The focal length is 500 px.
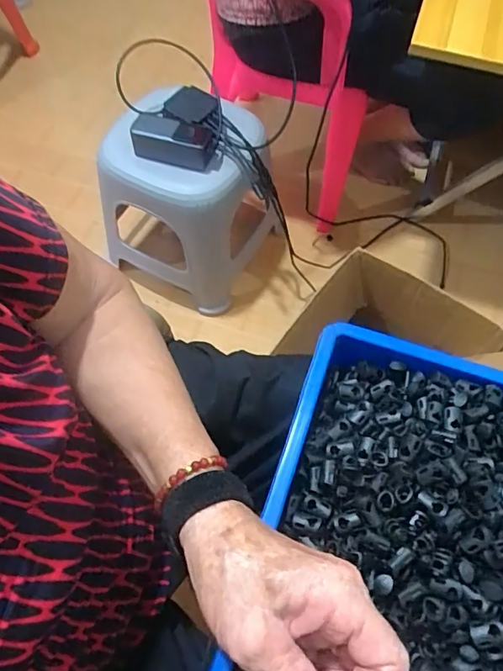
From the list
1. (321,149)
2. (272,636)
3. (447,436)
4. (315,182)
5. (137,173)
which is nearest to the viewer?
(272,636)

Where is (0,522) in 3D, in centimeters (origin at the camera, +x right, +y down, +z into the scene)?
(-14.3, 10.7, 28.3)

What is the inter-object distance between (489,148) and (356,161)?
33.7 cm

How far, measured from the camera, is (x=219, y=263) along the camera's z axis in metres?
0.98

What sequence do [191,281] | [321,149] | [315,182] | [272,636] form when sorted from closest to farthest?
[272,636] → [191,281] → [321,149] → [315,182]

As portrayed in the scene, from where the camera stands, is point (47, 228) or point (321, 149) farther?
point (321, 149)

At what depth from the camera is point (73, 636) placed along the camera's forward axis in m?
0.35

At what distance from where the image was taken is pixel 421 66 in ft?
2.68

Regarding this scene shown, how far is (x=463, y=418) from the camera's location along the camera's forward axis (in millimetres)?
364

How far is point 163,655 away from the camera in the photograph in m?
0.46

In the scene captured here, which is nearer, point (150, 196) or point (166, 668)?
point (166, 668)

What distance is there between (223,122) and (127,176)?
18.8 cm

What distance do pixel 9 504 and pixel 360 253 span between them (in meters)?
0.68

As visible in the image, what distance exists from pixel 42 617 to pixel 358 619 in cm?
19.3

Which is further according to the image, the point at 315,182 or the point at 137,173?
the point at 315,182

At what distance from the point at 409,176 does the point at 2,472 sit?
1.22 meters

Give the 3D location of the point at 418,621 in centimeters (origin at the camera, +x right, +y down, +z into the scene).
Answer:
(10.5, 18.0, 31.2)

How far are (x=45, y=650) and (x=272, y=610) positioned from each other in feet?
0.61

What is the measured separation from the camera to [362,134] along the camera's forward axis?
1122 millimetres

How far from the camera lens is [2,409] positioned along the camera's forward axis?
0.928ft

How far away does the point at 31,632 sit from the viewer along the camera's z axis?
299mm

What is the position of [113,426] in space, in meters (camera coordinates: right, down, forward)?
(-0.096, 0.064, 0.348)

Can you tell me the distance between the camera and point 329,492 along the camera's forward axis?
350 millimetres
